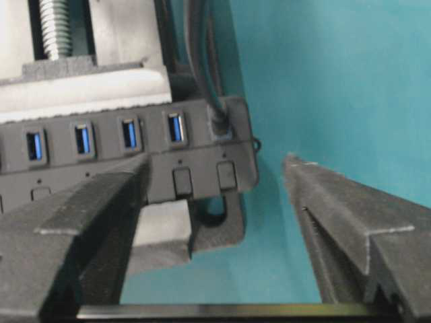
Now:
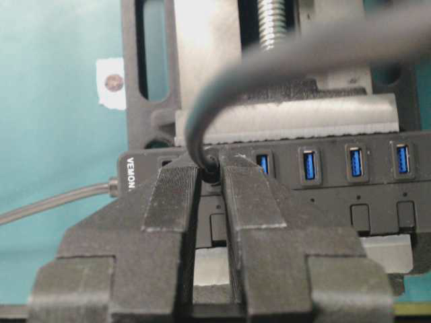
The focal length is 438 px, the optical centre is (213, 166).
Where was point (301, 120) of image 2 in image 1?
[74, 96]
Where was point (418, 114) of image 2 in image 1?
[223, 92]
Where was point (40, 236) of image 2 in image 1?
out of view
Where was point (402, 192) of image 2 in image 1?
[177, 159]
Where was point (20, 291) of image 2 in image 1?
out of view
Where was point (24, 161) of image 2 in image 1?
out of view
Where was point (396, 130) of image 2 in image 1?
[169, 100]
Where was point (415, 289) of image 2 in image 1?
[236, 262]
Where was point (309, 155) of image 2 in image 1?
[83, 130]
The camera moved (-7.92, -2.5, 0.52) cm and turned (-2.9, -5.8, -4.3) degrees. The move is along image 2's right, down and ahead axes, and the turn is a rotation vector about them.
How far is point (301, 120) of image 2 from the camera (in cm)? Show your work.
In image 1: (74, 96)
Lens distortion: small
Corrected for the turn = (74, 96) rotated by (2.9, 5.8, 4.3) degrees = (127, 67)
Disparity in x = 127 - 301 = -174 px
Pixels from centre = 127 - 213 = -86 px
Depth = (focal length * move right - pixels from centre * move ahead) / disparity = (438 * (-7.92) - (-86) * 0.52) / (-174) = (-3468.96 - (-44.72)) / (-174) = -3424.24 / (-174) = 19.7 cm
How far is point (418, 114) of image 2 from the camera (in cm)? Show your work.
In image 1: (223, 92)
Lens distortion: small
Corrected for the turn = (223, 92) rotated by (2.9, 5.8, 4.3) degrees = (274, 71)
Disparity in x = 274 - 418 = -144 px
Pixels from centre = 274 - 213 = 61 px
Depth = (focal length * move right - pixels from centre * move ahead) / disparity = (438 * (-7.92) - 61 * 0.52) / (-144) = (-3468.96 - 31.72) / (-144) = -3500.68 / (-144) = 24.3 cm
